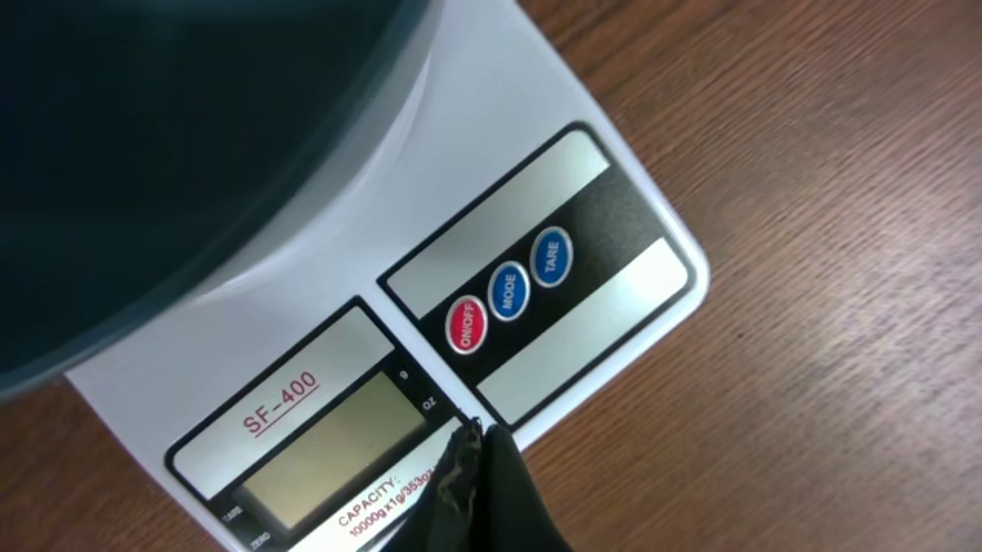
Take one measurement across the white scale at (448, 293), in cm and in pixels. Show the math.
True size ≈ 15.4 cm
Edge pixels: (166, 490), (607, 120)
Apparent size = √((607 - 166)² + (490 - 120)²) = 576 px
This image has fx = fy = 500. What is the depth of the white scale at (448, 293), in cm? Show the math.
Depth = focal length × true size / apparent size = 500 × 15.4 / 576 = 13.4 cm
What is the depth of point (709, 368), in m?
0.15
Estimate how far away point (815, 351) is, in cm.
15.4
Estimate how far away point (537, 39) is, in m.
0.13
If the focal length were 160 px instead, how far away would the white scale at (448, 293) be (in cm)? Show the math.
Depth = focal length × true size / apparent size = 160 × 15.4 / 576 = 4.3 cm
